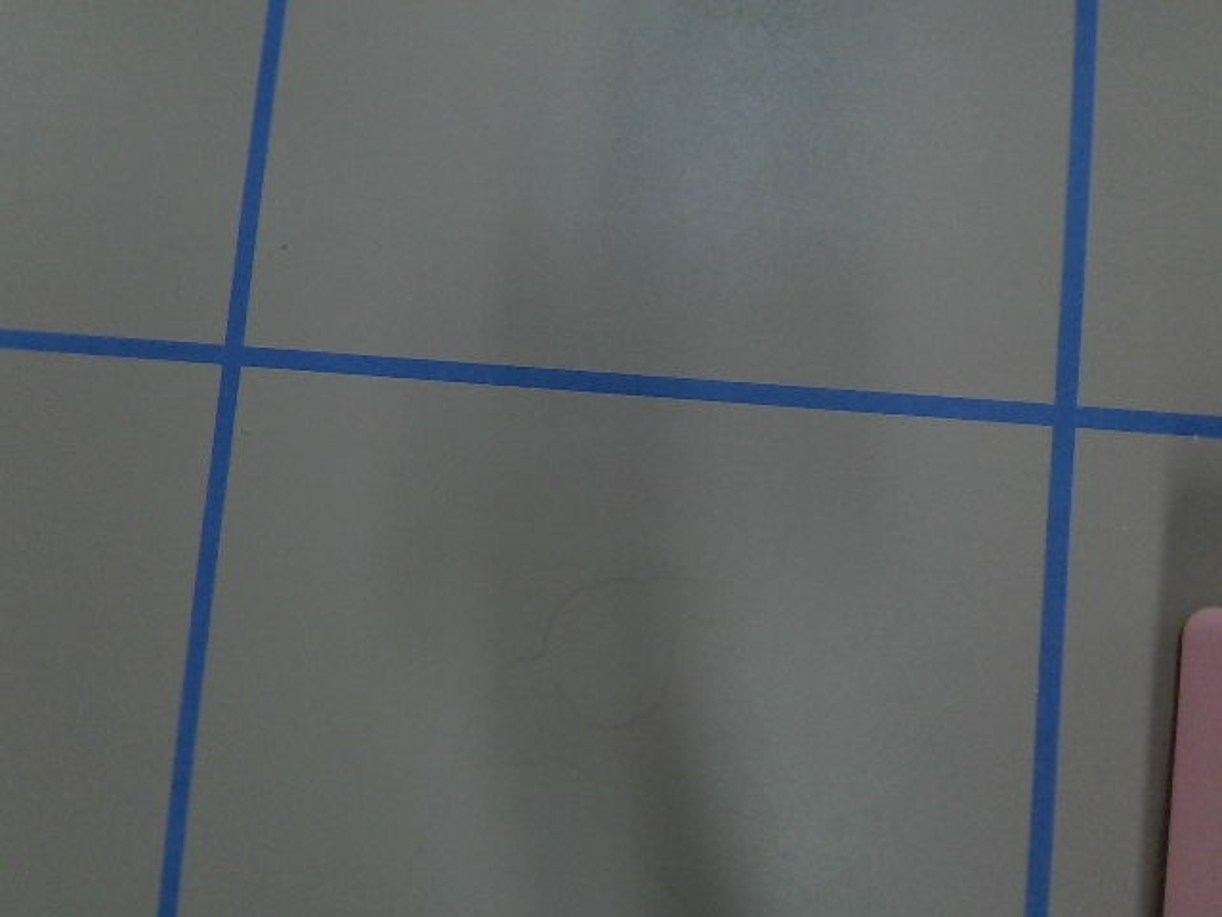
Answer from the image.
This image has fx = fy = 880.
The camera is 41.8 centimeters above the table.
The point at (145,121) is 0.0 centimeters above the table.
